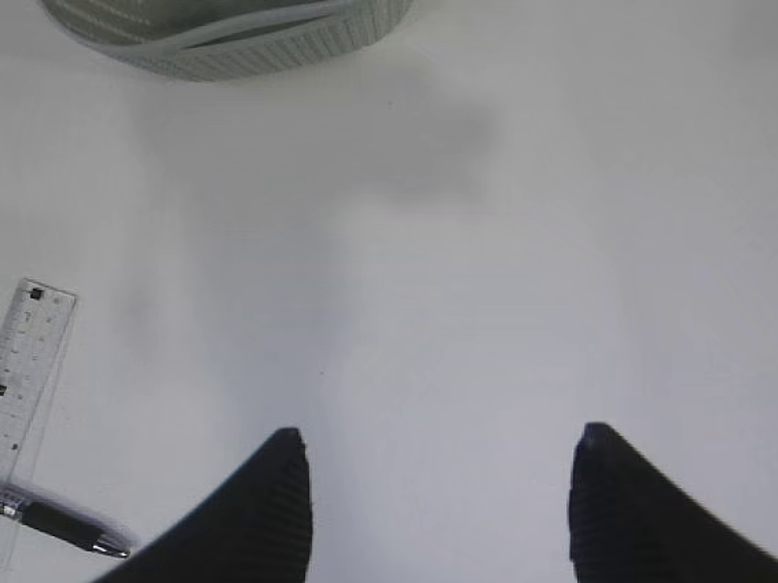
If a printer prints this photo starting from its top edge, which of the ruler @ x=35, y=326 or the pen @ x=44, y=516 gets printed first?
the ruler

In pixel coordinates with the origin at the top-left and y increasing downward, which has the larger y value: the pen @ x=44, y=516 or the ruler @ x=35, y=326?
the pen

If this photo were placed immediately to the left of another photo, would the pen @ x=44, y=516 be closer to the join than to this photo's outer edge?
no

